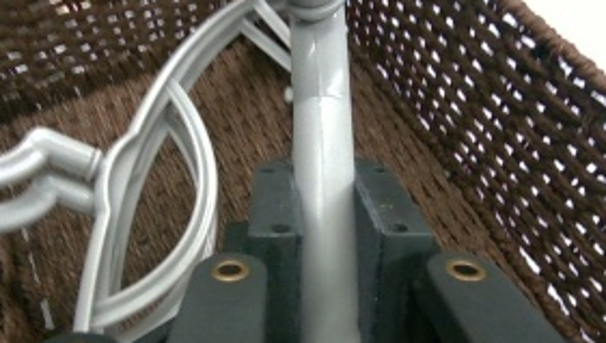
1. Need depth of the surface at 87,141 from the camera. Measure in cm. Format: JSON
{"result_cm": 28.2}
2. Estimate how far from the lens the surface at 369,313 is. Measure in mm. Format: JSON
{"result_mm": 83}
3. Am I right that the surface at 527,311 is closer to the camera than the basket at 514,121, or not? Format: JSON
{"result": true}
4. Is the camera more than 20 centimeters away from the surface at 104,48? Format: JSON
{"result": true}
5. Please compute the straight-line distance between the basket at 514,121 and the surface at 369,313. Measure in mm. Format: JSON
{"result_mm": 184}
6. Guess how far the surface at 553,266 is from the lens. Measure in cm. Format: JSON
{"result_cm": 24.8}
